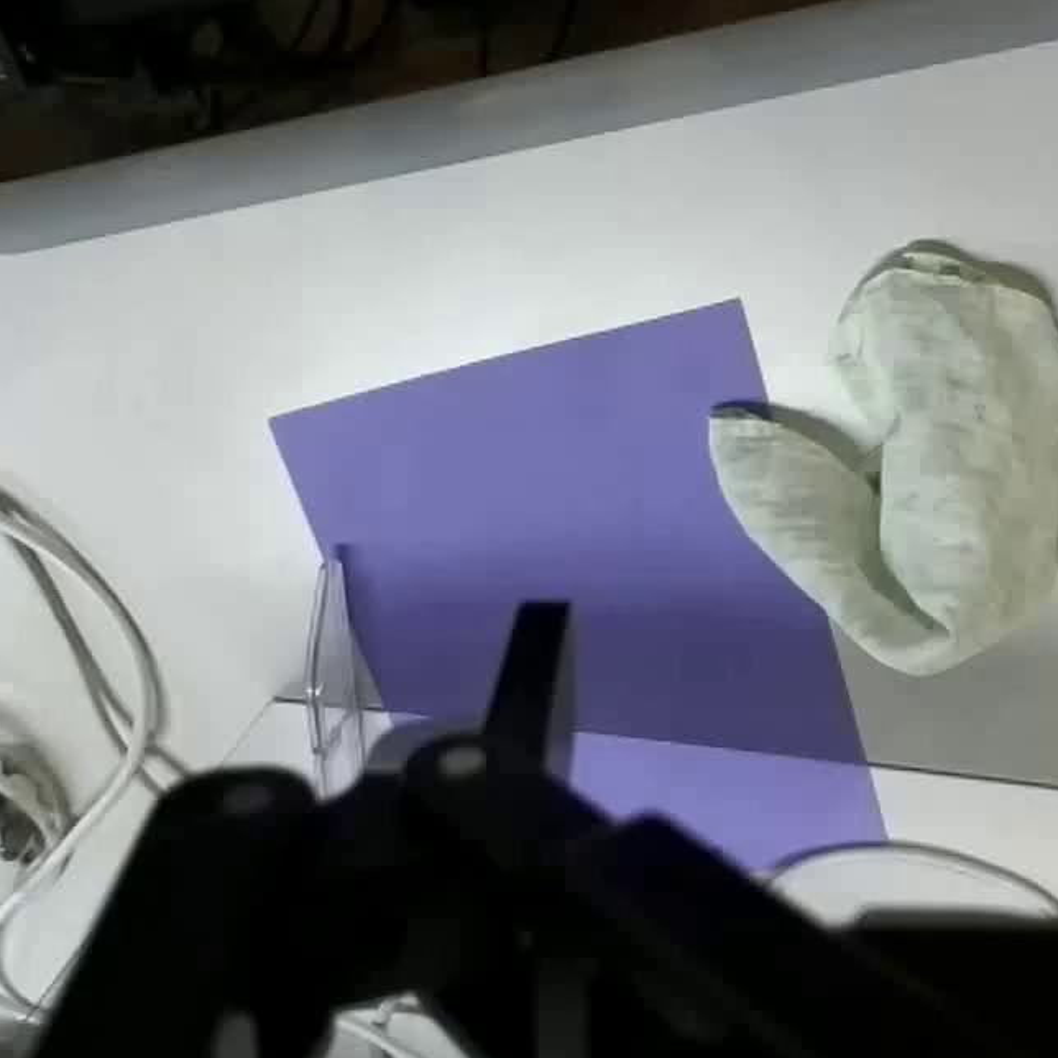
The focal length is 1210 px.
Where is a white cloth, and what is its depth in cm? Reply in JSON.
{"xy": [914, 546], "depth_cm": 52.6}
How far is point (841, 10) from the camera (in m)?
0.54
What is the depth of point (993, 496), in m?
0.52
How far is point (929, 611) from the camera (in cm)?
52.8
